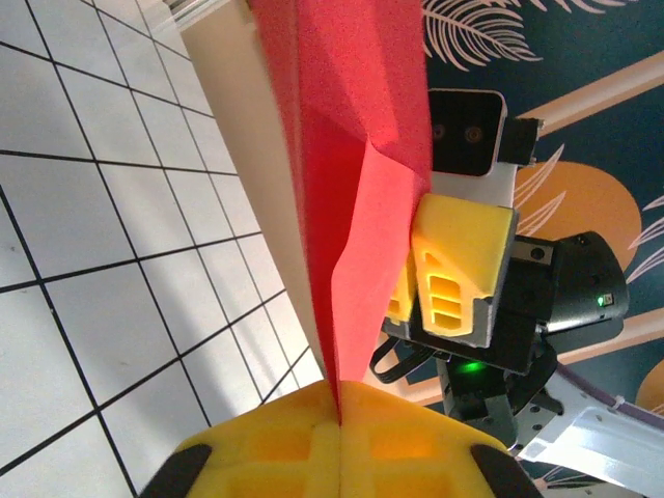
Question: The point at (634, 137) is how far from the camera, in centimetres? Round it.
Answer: about 60 centimetres

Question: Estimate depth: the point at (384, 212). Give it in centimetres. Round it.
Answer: about 11 centimetres

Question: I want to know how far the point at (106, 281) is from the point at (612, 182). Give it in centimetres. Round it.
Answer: about 69 centimetres

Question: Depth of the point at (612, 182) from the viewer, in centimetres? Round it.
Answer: about 62 centimetres

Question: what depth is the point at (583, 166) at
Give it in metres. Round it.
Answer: about 0.62 metres

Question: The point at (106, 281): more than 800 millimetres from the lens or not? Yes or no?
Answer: no

